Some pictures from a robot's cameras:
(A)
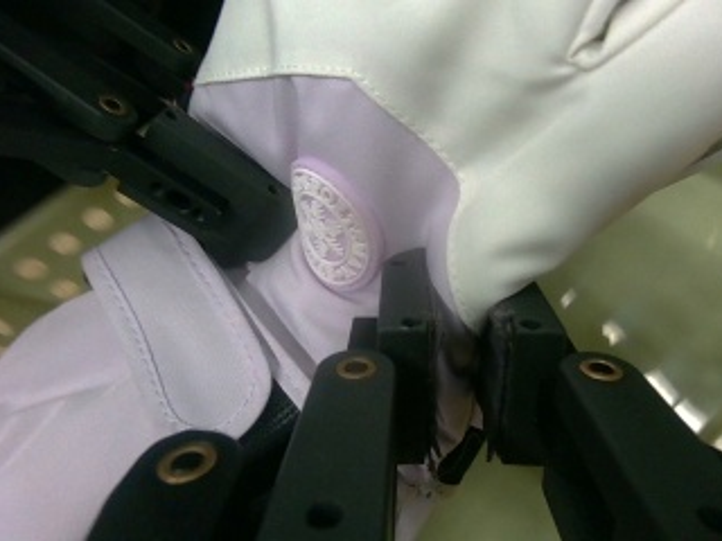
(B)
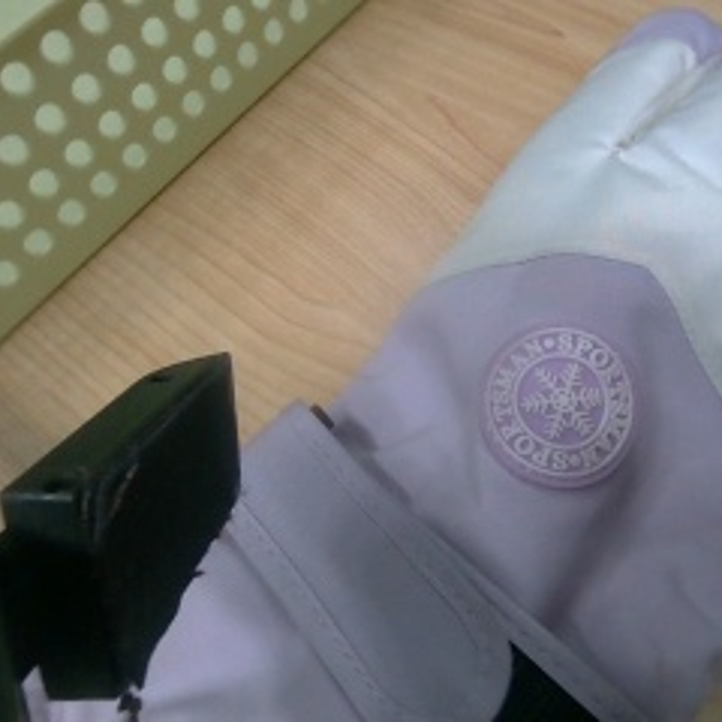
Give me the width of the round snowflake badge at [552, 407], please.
About 26 millimeters, judging by the image.
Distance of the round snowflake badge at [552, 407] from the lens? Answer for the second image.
119 millimeters.
